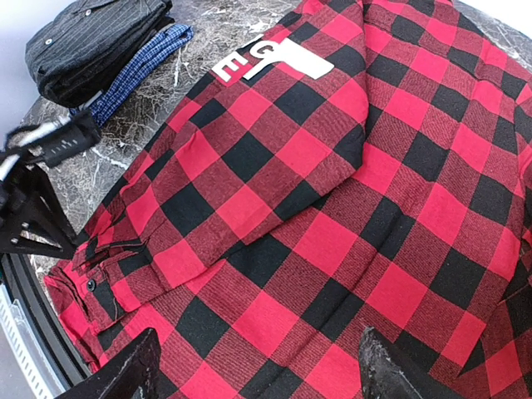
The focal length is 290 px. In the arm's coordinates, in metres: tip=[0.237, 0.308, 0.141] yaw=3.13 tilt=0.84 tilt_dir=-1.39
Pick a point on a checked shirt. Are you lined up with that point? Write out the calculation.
Checked shirt: at (298, 211)
Where the gripper would land, going straight down: (293, 324)
Offset right in the image ≈ 0.006 m
Offset up in the image ≈ 0.091 m
Image right, in the arm's axes = (cos(yaw), sin(yaw)) = (cos(3.13), sin(3.13)) = (-1.000, 0.012)
Image up, in the arm's axes = (-sin(yaw), cos(yaw)) = (-0.012, -1.000)
Move = offset right * image right + offset up * image up = 0.006 * (-1.000, 0.012) + 0.091 * (-0.012, -1.000) = (-0.007, -0.091) m
Target = tip + move = (0.237, 0.308) + (-0.007, -0.091) = (0.230, 0.217) m
Distance to move = sqrt((-0.007)^2 + (-0.091)^2) = 0.091 m
Lined up (within 0.02 m)? 0.091 >= 0.02, so no
